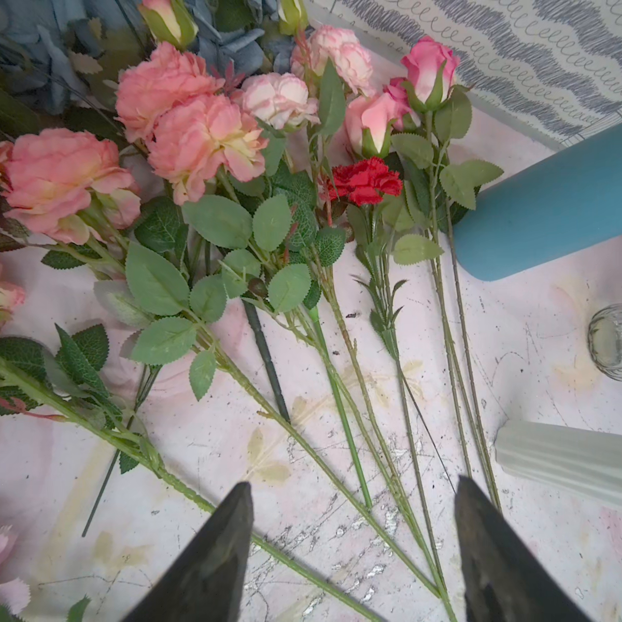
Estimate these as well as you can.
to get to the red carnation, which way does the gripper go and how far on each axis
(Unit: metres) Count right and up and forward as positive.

(0.010, 0.039, 0.259)

